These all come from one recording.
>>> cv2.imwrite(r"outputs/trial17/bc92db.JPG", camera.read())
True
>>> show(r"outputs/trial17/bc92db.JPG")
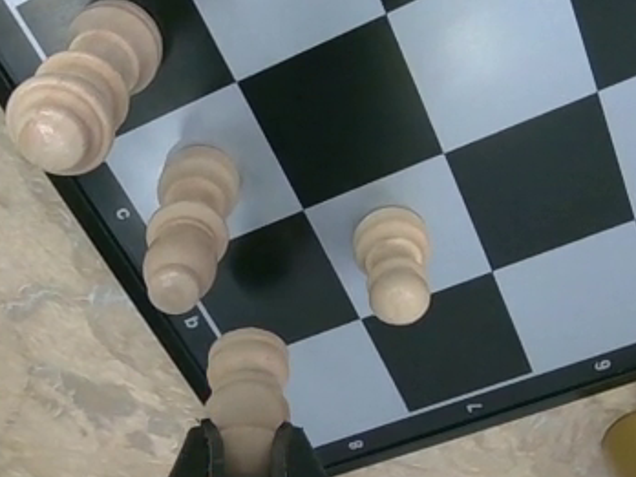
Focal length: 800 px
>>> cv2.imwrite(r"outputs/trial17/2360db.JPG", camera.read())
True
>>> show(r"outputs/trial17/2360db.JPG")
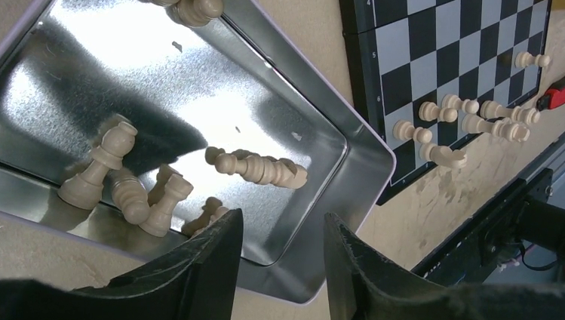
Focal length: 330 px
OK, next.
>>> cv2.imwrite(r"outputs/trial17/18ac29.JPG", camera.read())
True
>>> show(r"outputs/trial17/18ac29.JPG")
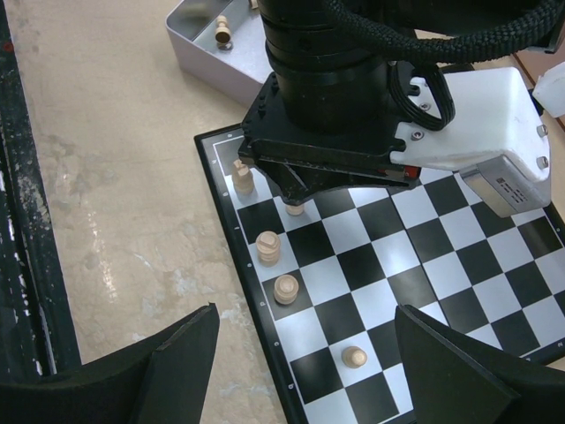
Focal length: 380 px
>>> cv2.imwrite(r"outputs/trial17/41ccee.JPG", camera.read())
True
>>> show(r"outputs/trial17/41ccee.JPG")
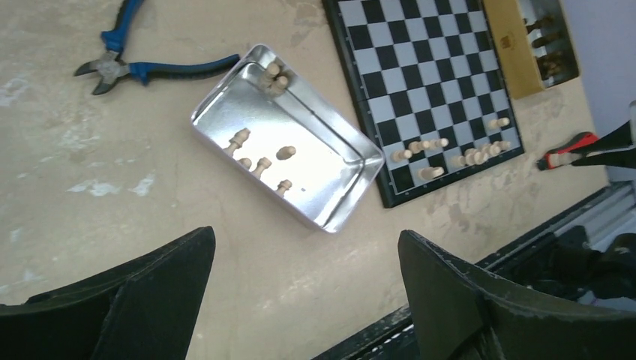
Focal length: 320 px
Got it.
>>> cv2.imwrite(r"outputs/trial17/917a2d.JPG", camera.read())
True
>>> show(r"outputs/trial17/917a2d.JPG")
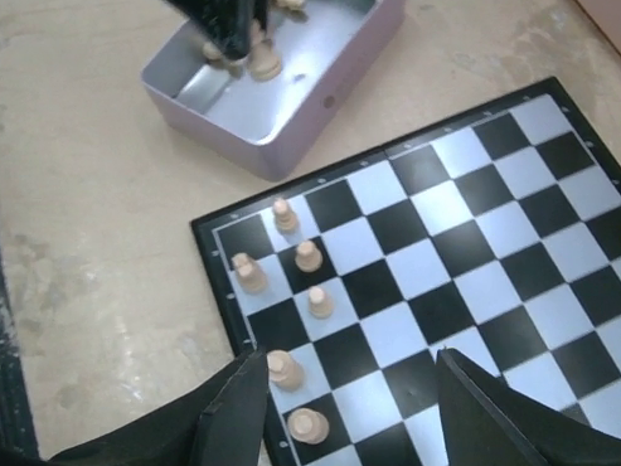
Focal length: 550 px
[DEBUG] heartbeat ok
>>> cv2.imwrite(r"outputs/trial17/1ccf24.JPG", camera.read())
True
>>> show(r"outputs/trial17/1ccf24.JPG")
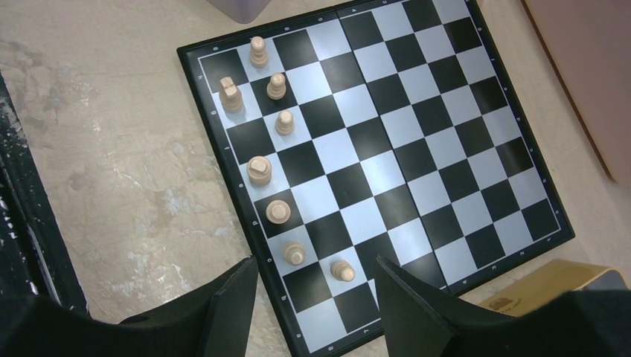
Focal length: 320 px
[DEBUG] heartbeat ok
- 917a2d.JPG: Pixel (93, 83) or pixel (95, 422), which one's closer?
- pixel (95, 422)
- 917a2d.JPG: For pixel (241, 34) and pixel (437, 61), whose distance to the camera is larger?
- pixel (437, 61)
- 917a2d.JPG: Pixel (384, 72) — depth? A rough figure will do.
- 43 cm
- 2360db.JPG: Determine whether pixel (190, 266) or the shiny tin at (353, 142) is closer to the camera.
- pixel (190, 266)
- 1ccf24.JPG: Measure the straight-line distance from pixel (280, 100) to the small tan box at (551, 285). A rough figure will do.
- 28 cm
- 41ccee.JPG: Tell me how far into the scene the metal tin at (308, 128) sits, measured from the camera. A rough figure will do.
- 39 cm
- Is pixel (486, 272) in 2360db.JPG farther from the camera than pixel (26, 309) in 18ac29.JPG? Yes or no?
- yes
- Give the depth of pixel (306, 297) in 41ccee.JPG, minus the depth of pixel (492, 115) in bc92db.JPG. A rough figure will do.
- 22 cm
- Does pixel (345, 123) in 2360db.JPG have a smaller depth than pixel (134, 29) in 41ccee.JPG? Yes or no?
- yes
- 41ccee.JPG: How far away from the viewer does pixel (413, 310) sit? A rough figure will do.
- 12 cm
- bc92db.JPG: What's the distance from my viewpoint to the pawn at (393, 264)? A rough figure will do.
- 16 cm
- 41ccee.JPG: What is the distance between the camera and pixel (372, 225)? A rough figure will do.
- 42 cm
